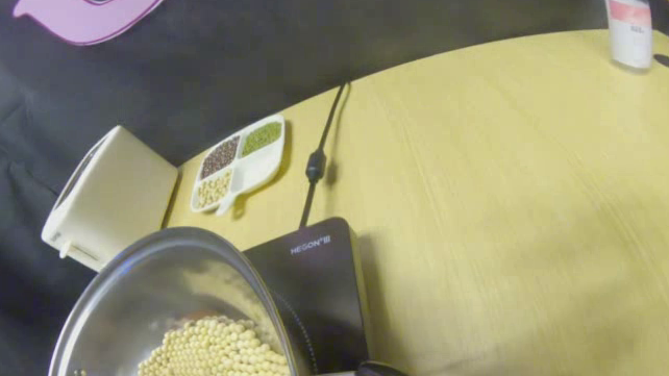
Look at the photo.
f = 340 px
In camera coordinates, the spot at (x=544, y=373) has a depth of 5.9 in.
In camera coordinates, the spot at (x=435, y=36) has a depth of 17.5 in.
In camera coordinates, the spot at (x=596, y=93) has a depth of 11.5 in.
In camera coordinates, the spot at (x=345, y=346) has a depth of 6.9 in.
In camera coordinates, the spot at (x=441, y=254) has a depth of 9.8 in.
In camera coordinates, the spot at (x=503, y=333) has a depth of 7.2 in.
